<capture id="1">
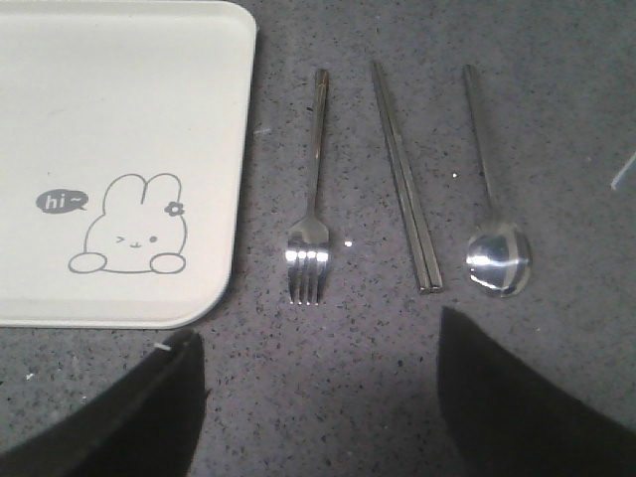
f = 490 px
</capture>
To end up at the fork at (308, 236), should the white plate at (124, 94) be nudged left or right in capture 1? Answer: right
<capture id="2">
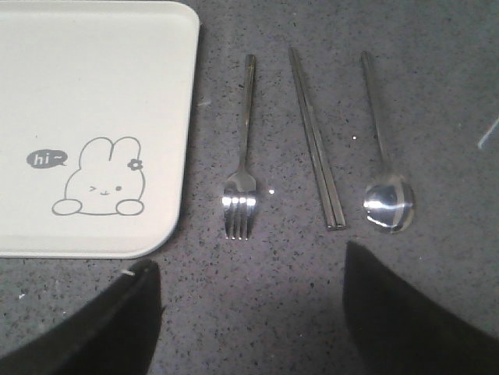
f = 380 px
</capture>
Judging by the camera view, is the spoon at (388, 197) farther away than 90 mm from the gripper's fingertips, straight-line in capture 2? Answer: Yes.
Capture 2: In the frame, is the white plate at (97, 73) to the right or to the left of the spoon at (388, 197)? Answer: left
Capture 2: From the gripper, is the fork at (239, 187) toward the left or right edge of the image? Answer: left
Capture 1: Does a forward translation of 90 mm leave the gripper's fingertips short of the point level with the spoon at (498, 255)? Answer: Yes.
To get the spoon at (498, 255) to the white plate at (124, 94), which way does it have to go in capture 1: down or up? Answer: up
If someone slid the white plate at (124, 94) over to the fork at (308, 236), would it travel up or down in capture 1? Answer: down
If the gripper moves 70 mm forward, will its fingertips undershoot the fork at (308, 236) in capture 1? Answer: Yes.
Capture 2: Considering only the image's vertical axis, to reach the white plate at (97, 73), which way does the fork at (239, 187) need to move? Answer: up
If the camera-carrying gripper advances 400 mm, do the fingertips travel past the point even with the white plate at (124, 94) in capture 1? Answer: Yes.
